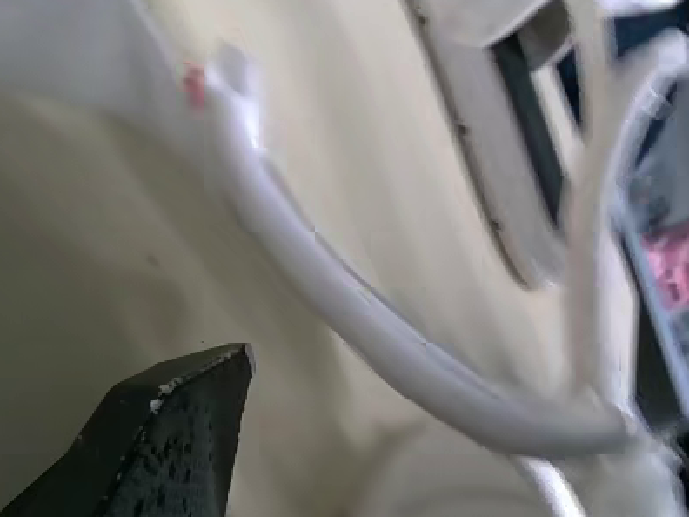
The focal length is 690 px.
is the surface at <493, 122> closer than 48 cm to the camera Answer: yes
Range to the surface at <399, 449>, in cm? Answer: The surface at <399, 449> is at a depth of 16.1 cm.
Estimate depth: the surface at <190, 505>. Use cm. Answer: The surface at <190, 505> appears at a camera distance of 7.8 cm.
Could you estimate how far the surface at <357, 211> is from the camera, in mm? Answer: The depth of the surface at <357, 211> is 209 mm.
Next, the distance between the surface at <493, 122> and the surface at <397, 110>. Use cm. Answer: The distance separating the surface at <493, 122> and the surface at <397, 110> is roughly 7.0 cm.
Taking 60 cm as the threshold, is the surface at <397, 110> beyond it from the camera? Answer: no
